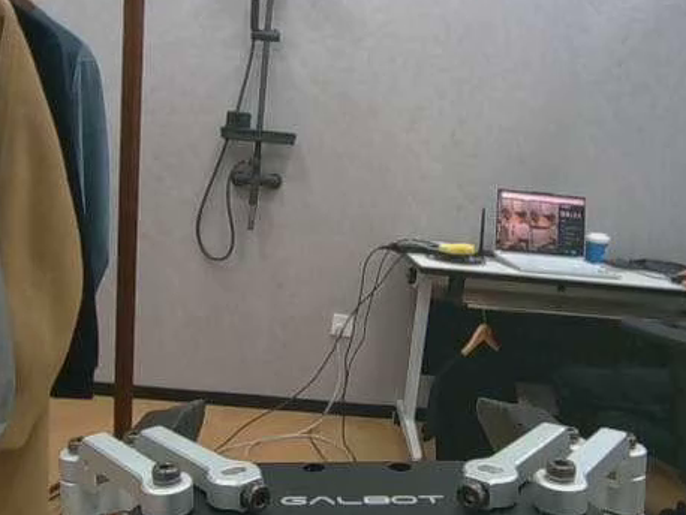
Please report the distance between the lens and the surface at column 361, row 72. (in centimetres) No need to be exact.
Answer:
Close to 229 centimetres.
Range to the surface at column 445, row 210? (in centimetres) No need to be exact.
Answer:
Roughly 240 centimetres from the viewpoint.
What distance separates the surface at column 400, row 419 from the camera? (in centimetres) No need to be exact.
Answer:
Roughly 234 centimetres.
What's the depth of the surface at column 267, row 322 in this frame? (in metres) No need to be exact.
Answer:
The depth is 2.41 metres.
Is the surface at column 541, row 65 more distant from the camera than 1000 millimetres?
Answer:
yes
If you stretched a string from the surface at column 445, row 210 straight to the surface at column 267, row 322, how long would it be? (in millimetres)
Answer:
Best guess: 852 millimetres.
